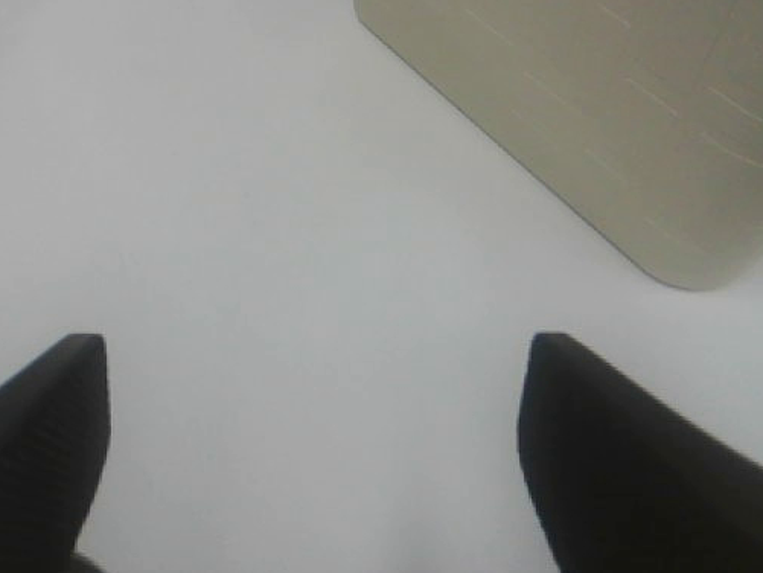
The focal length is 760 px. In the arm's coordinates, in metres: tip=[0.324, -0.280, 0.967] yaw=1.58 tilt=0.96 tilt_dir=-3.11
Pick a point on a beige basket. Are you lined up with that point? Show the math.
Beige basket: at (573, 51)
Spot straight below the gripper: below the image
Offset right in the image ≈ 0.127 m
Offset up in the image ≈ 0.222 m
Image right, in the arm's axes = (cos(yaw), sin(yaw)) = (cos(1.58), sin(1.58)) = (-0.009, 1.000)
Image up, in the arm's axes = (-sin(yaw), cos(yaw)) = (-1.000, -0.009)
Move = offset right * image right + offset up * image up = 0.127 * (-0.009, 1.000) + 0.222 * (-1.000, -0.009) = (-0.223, 0.125) m
Goal = tip + move = (0.324, -0.280) + (-0.223, 0.125) = (0.101, -0.155) m
Length of the move = sqrt((-0.223)^2 + 0.125^2) = 0.256 m
Lined up (within 0.02 m)? 0.256 >= 0.02, so no
